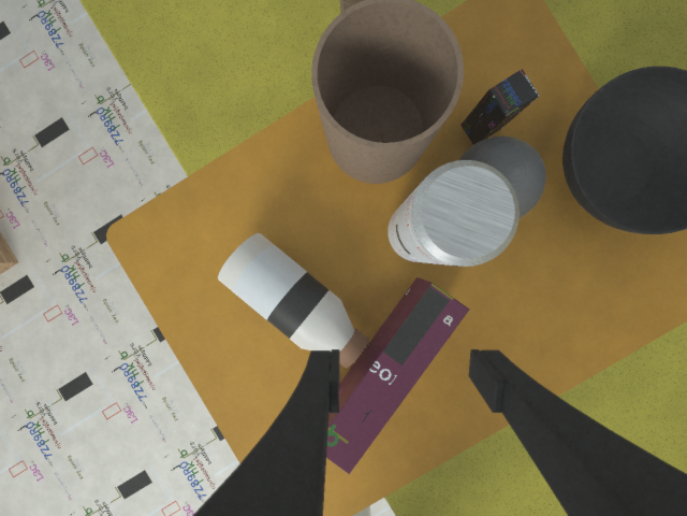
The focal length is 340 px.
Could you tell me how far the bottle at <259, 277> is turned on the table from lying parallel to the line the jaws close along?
39 degrees.

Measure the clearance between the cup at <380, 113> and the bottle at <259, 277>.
3.4 inches.

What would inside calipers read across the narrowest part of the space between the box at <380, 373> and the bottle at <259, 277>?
0.3 inches.

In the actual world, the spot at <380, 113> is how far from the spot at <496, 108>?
3.8 inches.

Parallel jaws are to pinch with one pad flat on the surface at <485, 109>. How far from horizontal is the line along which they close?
0 degrees.

